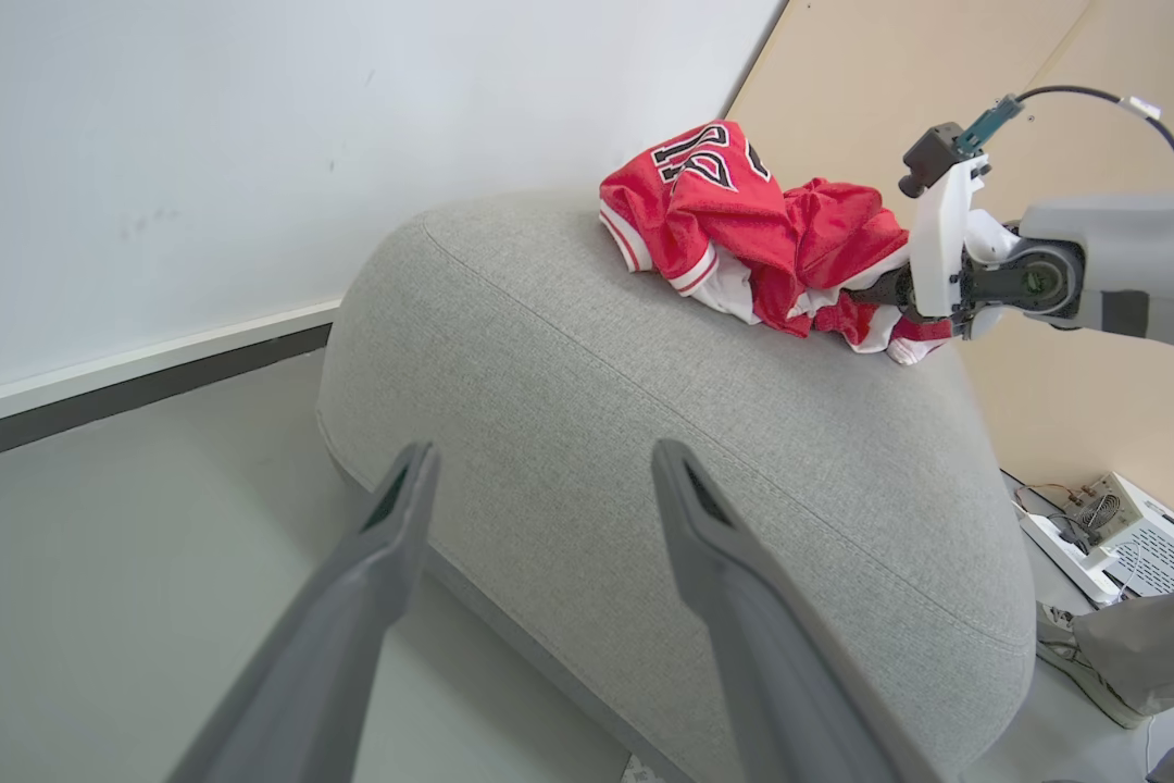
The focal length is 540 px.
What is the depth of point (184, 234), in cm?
47.3
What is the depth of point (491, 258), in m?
0.37
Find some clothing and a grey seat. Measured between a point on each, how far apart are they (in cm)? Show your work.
Clothing: at (757, 248), depth ~ 34.2 cm
Grey seat: at (525, 355), depth ~ 34.6 cm
Difference in the image plane ~ 16.5 cm
Depth difference = 34.6 - 34.2 = 0.4 cm
Distance = sqrt(difference in the image plane**2 + depth difference**2) = sqrt(16.5**2 + 0.4**2) = 16.5 cm
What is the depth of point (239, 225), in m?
0.51
